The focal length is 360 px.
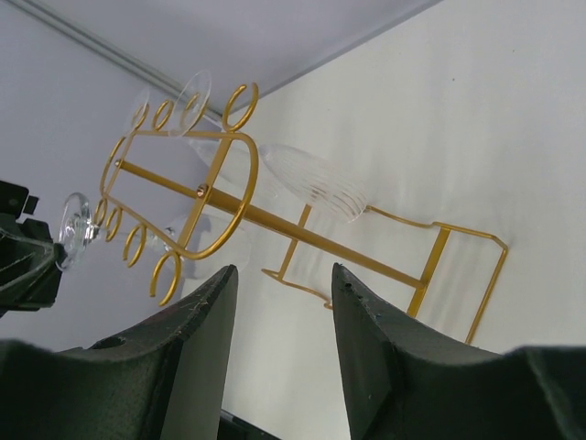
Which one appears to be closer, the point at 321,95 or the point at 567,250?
the point at 567,250

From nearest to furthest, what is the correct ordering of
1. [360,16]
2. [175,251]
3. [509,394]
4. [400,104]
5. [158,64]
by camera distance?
1. [509,394]
2. [175,251]
3. [400,104]
4. [360,16]
5. [158,64]

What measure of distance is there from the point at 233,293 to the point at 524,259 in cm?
36.1

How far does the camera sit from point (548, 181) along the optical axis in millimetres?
383

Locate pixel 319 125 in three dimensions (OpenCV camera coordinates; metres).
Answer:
(0.051, -0.191, 0.699)

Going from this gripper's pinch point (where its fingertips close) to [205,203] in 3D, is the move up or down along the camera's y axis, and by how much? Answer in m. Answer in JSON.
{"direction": "up", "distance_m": 0.032}

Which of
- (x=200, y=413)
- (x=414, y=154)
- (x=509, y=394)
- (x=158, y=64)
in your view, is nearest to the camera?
(x=509, y=394)

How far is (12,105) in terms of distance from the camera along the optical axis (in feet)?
2.44

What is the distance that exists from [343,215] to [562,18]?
36.6 centimetres

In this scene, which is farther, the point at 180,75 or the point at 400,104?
the point at 180,75

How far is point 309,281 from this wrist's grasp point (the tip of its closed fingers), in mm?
450

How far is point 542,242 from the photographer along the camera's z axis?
36.9 centimetres

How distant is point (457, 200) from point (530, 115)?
12.5cm

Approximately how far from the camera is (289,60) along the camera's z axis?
80.9cm

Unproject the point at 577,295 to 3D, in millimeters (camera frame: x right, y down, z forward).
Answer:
(269, 69, 336)

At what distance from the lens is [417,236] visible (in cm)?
47.4

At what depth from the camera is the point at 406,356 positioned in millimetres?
62

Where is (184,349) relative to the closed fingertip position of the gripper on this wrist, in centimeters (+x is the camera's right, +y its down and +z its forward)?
(-1.8, 0.5, -7.7)

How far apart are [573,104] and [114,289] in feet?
2.96

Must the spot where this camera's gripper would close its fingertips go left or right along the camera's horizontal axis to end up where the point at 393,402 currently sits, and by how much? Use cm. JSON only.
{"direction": "right", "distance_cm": 2.2}

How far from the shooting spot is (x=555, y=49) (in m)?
0.42

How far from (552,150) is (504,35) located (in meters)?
0.19

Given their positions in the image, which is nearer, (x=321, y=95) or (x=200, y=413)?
(x=200, y=413)

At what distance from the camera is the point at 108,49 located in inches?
33.61

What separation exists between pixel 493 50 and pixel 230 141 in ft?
1.44

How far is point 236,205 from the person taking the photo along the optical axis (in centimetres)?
23.7

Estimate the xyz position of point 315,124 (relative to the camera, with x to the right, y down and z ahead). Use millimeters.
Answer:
(44, -195, 708)
